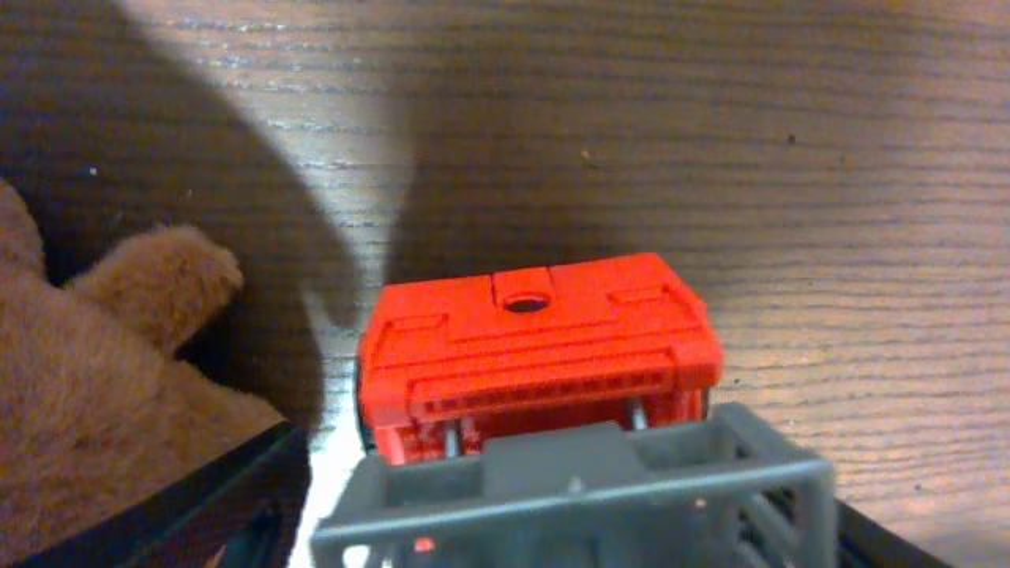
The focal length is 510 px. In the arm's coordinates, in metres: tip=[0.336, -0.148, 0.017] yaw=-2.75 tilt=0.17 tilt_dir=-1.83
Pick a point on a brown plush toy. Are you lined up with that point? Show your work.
Brown plush toy: at (117, 418)
Going straight down, the gripper lands at: (487, 391)
Offset right in the picture ≈ -0.060 m
Offset up in the picture ≈ 0.017 m (as if seen from straight overhead; perspective puts the point's pixel below the landing spot)
Picture right, in the arm's axes = (cos(yaw), sin(yaw)) = (cos(-2.75), sin(-2.75)) = (-0.924, -0.382)
Picture up, in the arm's axes = (-sin(yaw), cos(yaw)) = (0.382, -0.924)
Move = offset right × picture right + offset up × picture up = -0.060 × (-0.924, -0.382) + 0.017 × (0.382, -0.924) = (0.062, 0.007) m
Goal = tip + move = (0.336, -0.148) + (0.062, 0.007) = (0.398, -0.141) m
Distance to move = √(0.062² + 0.007²) = 0.062 m
Lined up (within 0.02 m)? 0.062 ≥ 0.02, so no
